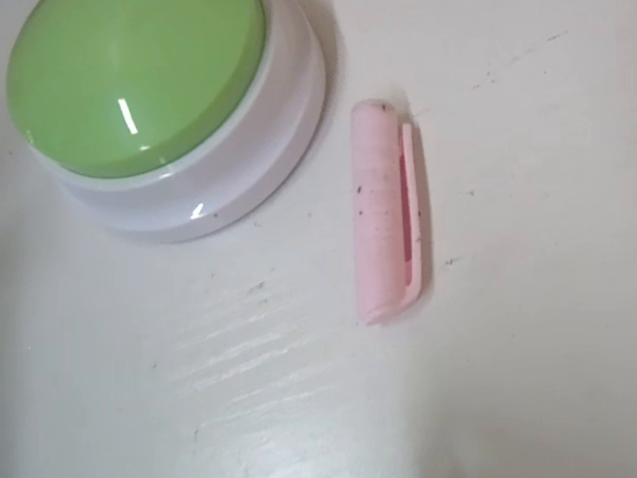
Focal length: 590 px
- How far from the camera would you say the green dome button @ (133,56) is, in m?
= 0.170
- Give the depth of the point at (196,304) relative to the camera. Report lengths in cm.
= 17.9
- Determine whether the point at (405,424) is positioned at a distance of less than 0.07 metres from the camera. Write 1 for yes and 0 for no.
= 0
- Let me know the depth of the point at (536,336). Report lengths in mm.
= 139
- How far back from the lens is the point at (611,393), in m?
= 0.127
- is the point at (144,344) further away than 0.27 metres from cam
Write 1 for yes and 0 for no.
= 0
